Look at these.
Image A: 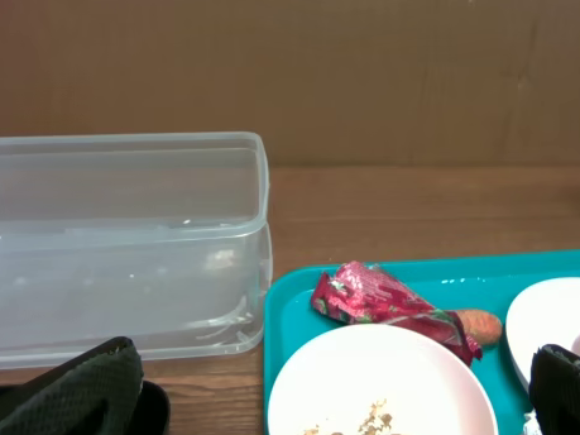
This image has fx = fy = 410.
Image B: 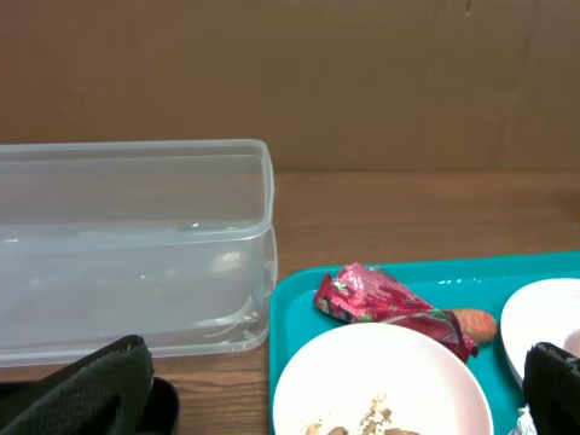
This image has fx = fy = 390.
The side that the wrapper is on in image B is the right.
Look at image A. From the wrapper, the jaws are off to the left as seen in the photo.
